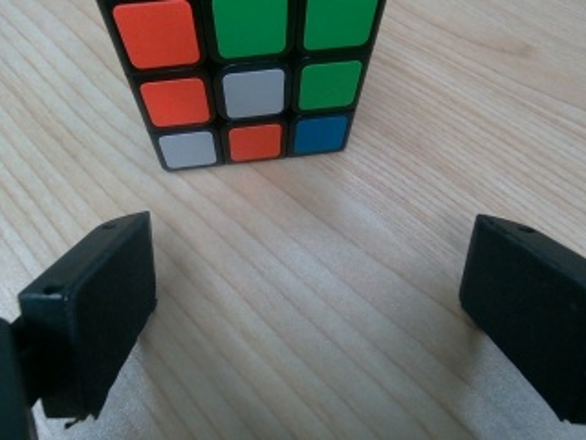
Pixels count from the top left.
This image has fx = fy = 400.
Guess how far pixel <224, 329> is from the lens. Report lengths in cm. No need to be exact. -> about 10 cm
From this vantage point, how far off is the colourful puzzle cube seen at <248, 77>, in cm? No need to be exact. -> about 9 cm
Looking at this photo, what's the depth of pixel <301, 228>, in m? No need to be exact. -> about 0.11 m
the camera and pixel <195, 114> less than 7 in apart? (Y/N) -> Y
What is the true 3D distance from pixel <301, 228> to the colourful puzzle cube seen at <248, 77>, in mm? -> about 42 mm
